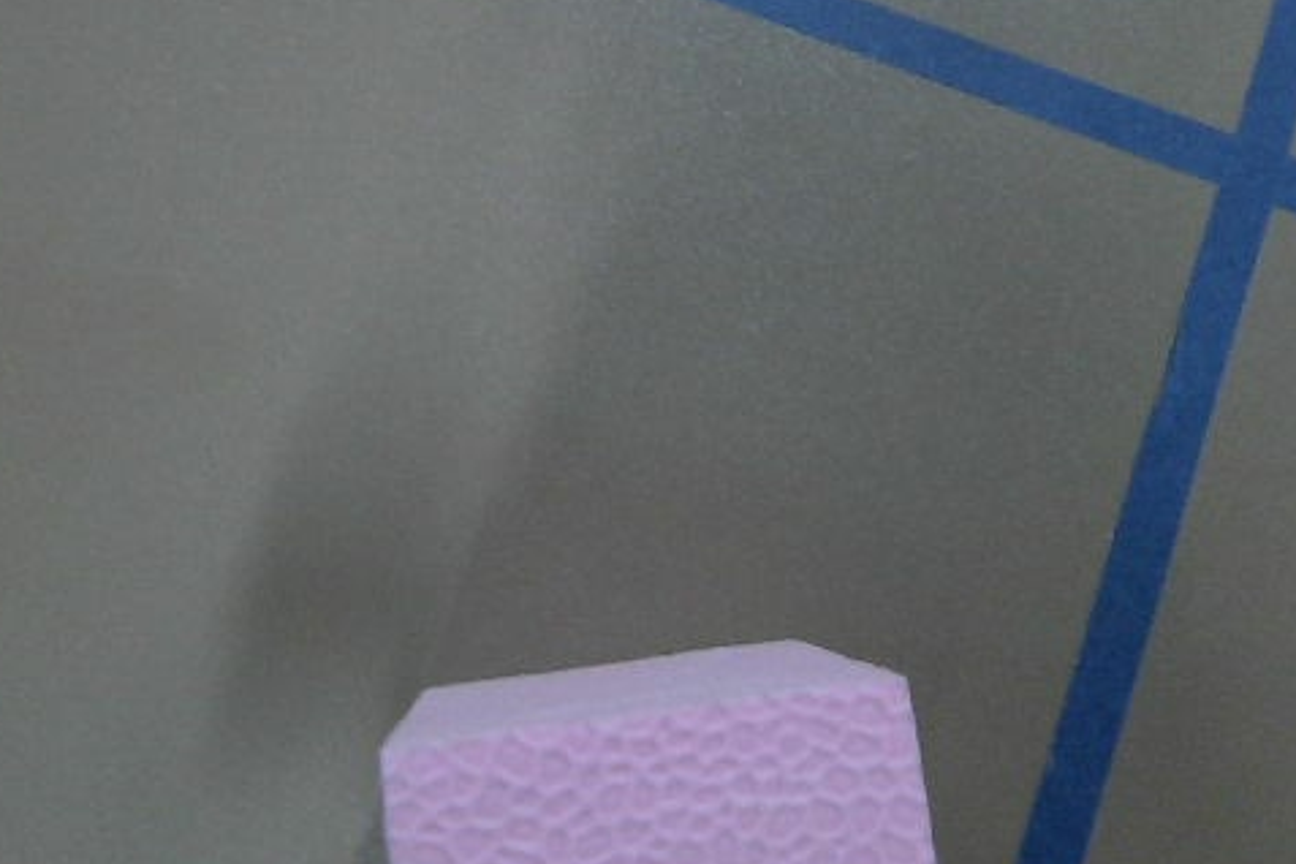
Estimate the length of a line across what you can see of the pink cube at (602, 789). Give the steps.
True size: about 6.2 cm
Edges: (381, 789), (925, 789)
Apparent size = 925 - 381 = 544 px
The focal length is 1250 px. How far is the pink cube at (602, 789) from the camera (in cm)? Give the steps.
Distance from the camera = focal length * true size / apparent size = 1250 * 6.2 / 544 = 14.2 cm
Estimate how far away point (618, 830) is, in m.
0.141
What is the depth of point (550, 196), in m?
0.219
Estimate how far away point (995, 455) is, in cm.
21.3
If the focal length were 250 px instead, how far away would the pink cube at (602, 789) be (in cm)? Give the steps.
Distance from the camera = focal length * true size / apparent size = 250 * 6.2 / 544 = 2.8 cm
